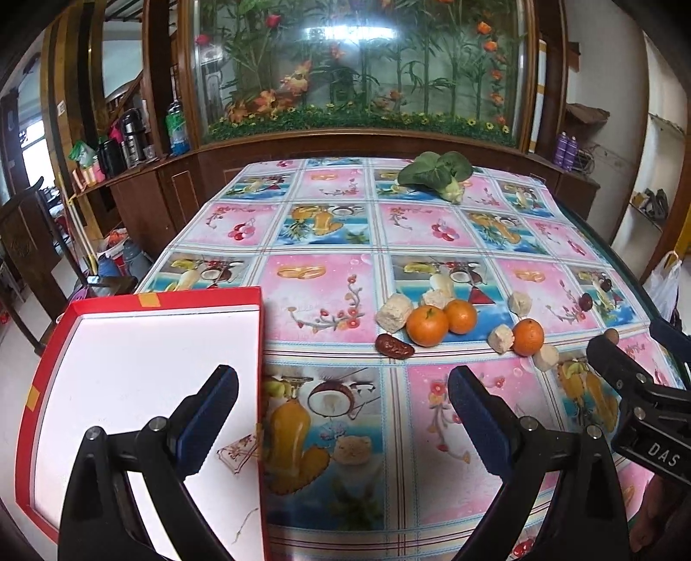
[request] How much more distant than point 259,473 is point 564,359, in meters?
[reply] 0.061 m
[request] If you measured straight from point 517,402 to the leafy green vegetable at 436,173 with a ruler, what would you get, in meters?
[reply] 0.386 m
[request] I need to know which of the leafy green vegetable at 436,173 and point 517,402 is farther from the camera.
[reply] the leafy green vegetable at 436,173
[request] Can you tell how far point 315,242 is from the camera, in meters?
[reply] 0.329 m
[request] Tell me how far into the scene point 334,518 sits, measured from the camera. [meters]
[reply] 0.117 m
